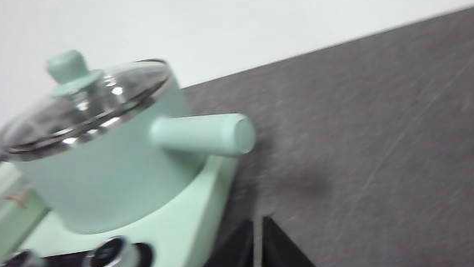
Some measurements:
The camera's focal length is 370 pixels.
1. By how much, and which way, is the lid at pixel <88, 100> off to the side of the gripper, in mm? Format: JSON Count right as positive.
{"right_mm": -140}
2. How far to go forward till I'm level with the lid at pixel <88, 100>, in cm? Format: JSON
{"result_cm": 20.2}
